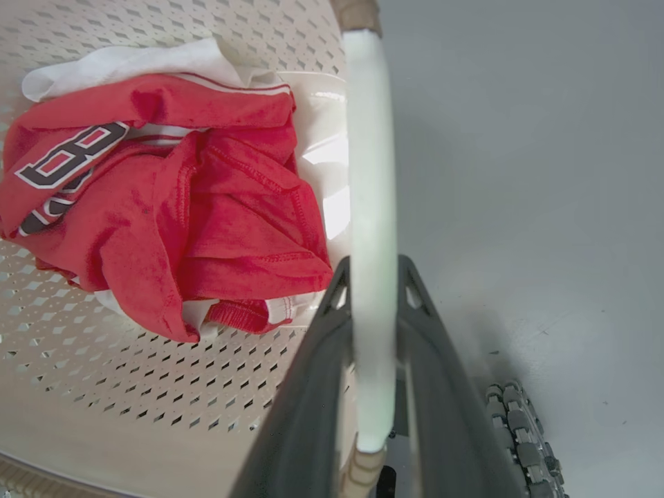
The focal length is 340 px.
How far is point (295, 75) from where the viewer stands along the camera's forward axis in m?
0.252

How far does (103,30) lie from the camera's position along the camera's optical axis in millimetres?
231

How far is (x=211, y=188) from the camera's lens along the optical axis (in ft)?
0.829

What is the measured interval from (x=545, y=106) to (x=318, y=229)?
1.052ft

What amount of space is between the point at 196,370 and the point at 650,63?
0.535 meters

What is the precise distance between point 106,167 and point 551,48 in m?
0.452

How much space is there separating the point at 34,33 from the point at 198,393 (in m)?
0.255

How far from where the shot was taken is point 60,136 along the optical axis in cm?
24.3

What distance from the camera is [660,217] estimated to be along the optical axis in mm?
356

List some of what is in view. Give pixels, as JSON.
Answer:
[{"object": "treaded wheel", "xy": [523, 443]}]

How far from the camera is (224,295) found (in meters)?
0.250

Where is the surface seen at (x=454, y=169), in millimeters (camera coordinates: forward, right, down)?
(425, 156, -103)

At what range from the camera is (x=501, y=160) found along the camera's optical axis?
40.3cm

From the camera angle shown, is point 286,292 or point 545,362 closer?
point 286,292

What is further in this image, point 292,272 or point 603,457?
point 603,457

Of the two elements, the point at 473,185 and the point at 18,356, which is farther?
the point at 473,185

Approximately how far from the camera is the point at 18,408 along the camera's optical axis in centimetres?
21.2

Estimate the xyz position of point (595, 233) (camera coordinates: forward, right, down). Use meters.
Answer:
(0.384, 0.321, -0.019)
